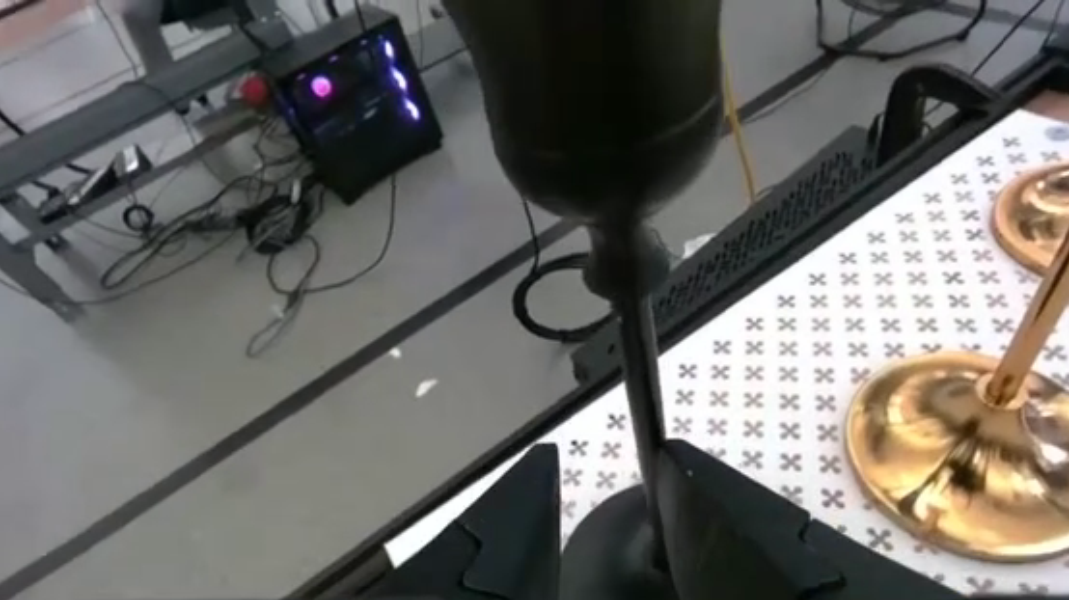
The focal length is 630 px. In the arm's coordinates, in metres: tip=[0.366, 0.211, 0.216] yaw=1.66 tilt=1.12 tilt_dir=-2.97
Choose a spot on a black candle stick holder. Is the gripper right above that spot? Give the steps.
Black candle stick holder: pixel (603, 116)
Going straight down, the gripper lands at: (603, 462)
Gap right in the picture ≈ 0.008 m
Gap up in the picture ≈ -0.003 m
Picture right, in the arm's axes = (cos(yaw), sin(yaw)) = (cos(1.66), sin(1.66)) = (-0.089, 0.996)
Picture up, in the arm's axes = (-sin(yaw), cos(yaw)) = (-0.996, -0.089)
Move = gap right × picture right + gap up × picture up = 0.008 × (-0.089, 0.996) + (-0.003) × (-0.996, -0.089) = (0.002, 0.008) m
Target = tip + move = (0.366, 0.211) + (0.002, 0.008) = (0.368, 0.219) m
Distance to move = √(0.002² + 0.008²) = 0.008 m
Lined up (within 0.02 m)? 0.008 < 0.02, so yes
